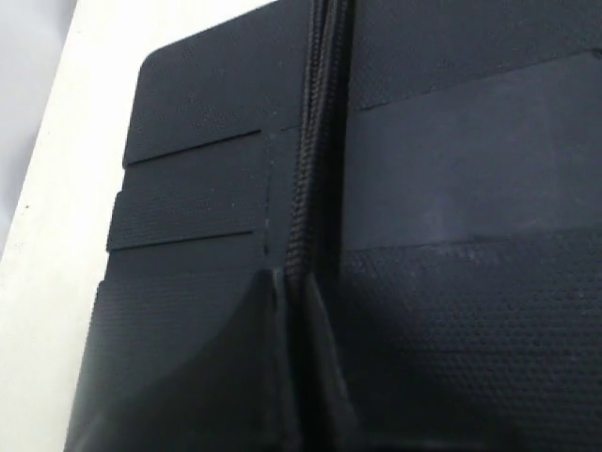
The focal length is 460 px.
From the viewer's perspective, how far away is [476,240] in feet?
0.345

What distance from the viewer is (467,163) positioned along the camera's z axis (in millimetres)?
112

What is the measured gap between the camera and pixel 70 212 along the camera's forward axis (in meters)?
0.353

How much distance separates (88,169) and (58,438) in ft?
0.598

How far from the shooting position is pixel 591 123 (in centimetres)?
10.0

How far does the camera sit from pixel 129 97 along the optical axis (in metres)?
0.346

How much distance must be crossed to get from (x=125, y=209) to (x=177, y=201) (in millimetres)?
30

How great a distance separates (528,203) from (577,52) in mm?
37

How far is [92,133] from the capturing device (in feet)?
1.187

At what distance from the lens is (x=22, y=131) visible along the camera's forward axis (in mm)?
403

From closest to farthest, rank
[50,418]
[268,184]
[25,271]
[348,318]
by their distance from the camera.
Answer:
[348,318], [268,184], [50,418], [25,271]

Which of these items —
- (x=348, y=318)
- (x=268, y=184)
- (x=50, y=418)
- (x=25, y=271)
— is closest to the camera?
(x=348, y=318)

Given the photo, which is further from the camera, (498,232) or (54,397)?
(54,397)

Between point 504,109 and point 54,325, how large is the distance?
12.68 inches

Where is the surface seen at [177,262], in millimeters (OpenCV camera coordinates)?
(-42, 20, 159)

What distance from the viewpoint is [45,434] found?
294 millimetres

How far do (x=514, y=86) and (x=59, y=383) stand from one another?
0.312 meters

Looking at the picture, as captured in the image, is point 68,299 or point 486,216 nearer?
point 486,216

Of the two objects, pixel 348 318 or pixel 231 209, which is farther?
pixel 231 209

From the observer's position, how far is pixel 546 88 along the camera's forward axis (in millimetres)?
108

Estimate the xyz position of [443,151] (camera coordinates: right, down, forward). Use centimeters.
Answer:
(3.6, -1.4, 11.7)

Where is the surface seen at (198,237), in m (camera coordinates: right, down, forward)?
(-0.034, 0.011, 0.157)
